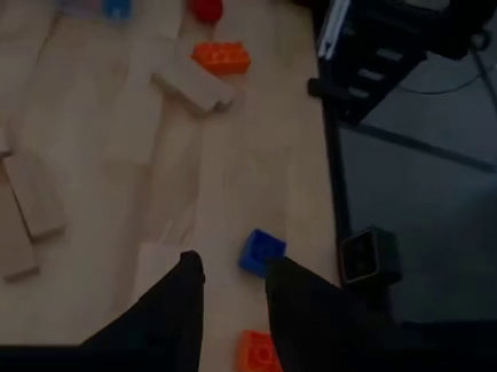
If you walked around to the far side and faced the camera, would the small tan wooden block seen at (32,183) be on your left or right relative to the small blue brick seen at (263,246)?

Right

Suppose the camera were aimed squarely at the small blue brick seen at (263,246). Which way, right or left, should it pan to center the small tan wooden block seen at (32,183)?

Left

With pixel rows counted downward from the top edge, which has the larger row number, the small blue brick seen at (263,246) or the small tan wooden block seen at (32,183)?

The small blue brick

